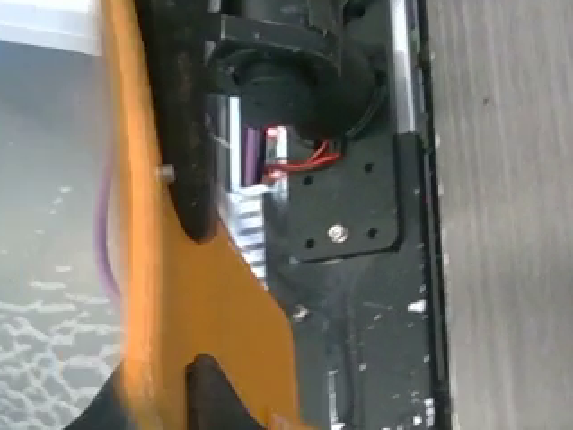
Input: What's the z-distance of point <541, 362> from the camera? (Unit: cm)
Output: 40.3 centimetres
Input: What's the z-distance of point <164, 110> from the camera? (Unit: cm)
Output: 12.4 centimetres
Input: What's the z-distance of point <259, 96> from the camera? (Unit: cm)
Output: 38.9 centimetres
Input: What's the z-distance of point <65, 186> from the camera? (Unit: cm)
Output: 60.6 centimetres
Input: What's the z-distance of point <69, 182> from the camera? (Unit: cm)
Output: 60.4 centimetres
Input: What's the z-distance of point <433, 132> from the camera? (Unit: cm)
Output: 47.2 centimetres
